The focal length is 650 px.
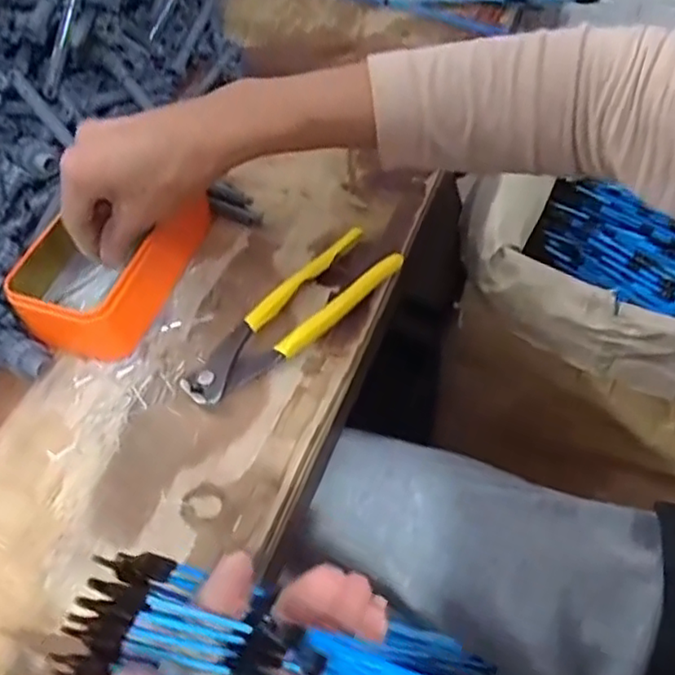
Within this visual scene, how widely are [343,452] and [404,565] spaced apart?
79 millimetres

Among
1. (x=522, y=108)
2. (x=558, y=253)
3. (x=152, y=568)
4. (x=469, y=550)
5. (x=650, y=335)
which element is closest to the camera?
(x=152, y=568)

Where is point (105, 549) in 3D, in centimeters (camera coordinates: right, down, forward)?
(-12.5, 11.4, 35.2)

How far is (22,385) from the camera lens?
40.8 cm

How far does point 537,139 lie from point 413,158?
0.224 feet

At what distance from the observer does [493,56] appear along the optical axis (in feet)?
1.135

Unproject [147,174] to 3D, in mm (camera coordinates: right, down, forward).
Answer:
(-108, -93, 371)

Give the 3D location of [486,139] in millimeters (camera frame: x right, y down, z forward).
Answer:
(81, -108, 357)

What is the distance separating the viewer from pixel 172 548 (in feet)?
1.143

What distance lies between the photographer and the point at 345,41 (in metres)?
0.589

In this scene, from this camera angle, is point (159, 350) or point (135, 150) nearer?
point (135, 150)

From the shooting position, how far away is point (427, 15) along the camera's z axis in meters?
0.594

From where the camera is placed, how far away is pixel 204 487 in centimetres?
36.6

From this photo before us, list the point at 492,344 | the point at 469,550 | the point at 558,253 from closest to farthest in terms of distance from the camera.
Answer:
the point at 469,550 → the point at 492,344 → the point at 558,253

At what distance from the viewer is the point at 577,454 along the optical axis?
0.622 metres

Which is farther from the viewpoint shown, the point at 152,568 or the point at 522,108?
the point at 522,108

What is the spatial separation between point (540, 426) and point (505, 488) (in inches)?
8.13

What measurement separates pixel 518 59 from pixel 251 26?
1.176ft

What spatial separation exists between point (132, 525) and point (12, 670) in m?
0.084

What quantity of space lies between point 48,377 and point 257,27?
0.387 meters

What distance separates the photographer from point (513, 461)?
0.689 meters

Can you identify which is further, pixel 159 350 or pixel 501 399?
pixel 501 399

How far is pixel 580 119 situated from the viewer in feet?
1.127
